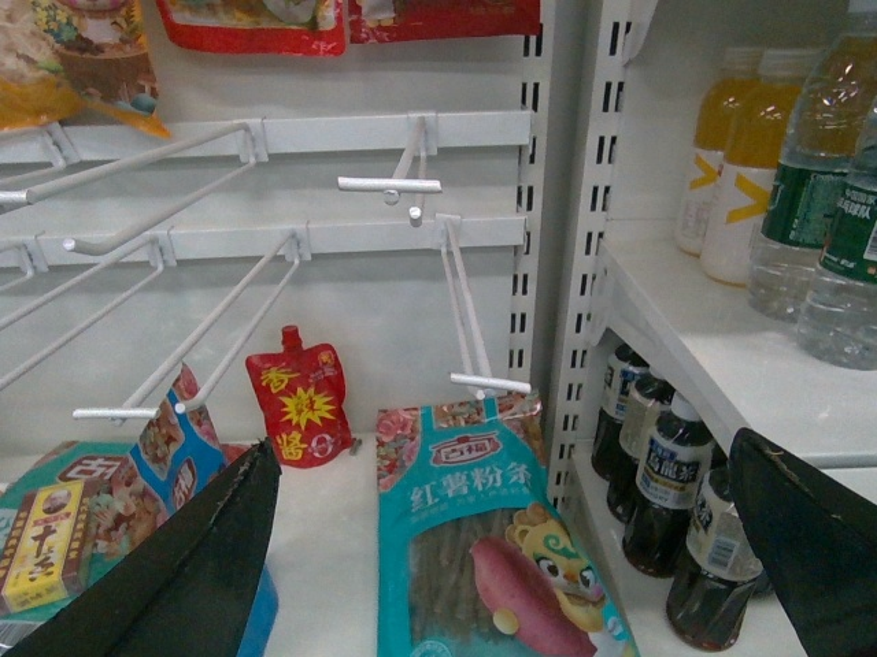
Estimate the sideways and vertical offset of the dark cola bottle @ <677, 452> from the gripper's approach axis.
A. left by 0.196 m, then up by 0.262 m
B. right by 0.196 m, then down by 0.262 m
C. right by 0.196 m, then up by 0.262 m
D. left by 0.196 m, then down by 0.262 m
B

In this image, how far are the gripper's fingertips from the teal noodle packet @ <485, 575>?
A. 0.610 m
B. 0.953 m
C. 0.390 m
C

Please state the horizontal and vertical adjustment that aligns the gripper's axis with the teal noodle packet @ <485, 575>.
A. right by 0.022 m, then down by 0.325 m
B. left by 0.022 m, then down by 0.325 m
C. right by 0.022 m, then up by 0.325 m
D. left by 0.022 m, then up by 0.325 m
A

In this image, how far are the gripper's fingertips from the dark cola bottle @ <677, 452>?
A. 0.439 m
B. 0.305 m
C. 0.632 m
A

